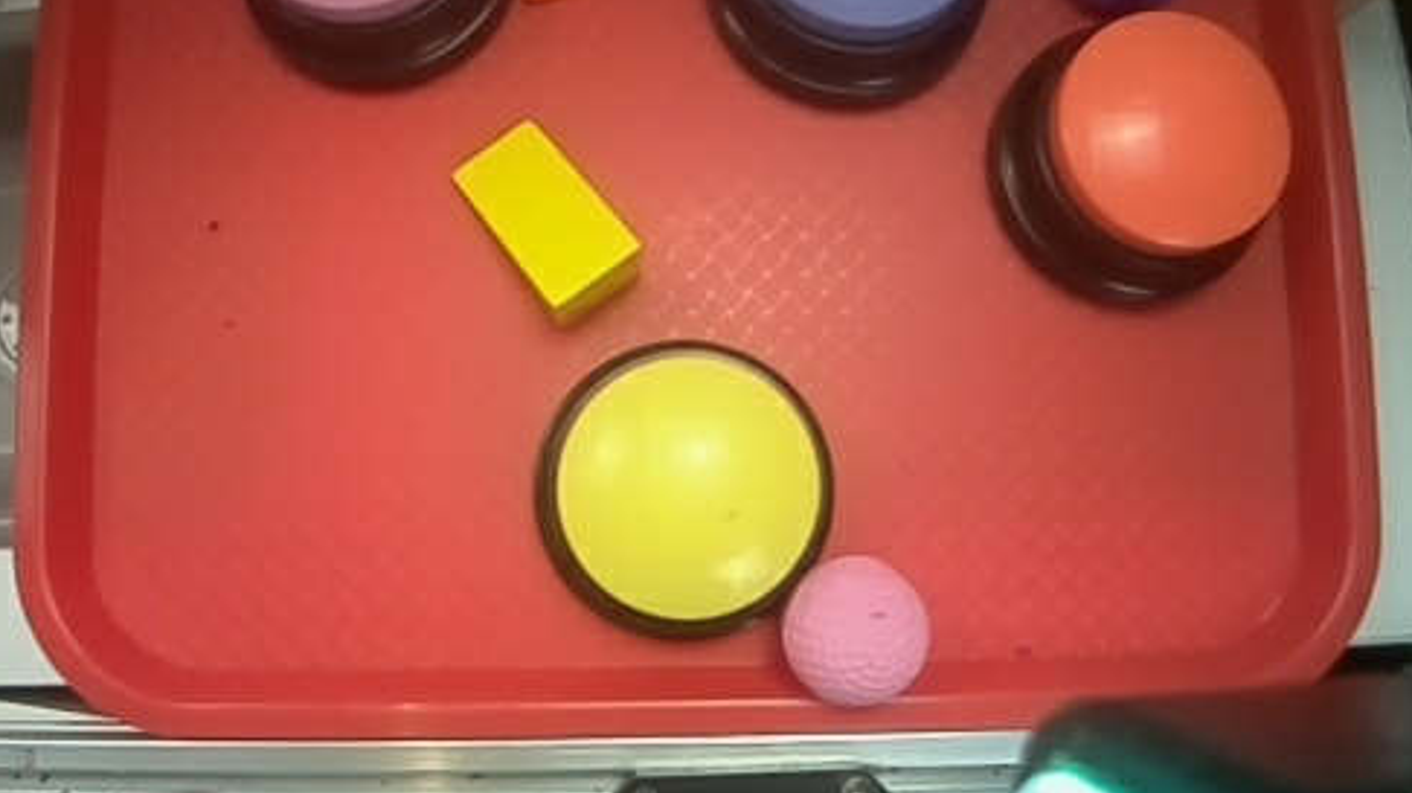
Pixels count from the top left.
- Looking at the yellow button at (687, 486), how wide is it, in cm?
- Around 8.0 cm across.
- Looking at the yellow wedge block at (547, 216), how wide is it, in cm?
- Around 3.1 cm across.
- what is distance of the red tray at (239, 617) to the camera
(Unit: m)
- Estimated at 0.288 m.
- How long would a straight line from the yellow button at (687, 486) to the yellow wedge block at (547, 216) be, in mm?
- Approximately 89 mm.
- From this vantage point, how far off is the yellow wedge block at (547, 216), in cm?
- 27.4 cm or so.
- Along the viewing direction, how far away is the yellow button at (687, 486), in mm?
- I'd say 255 mm.
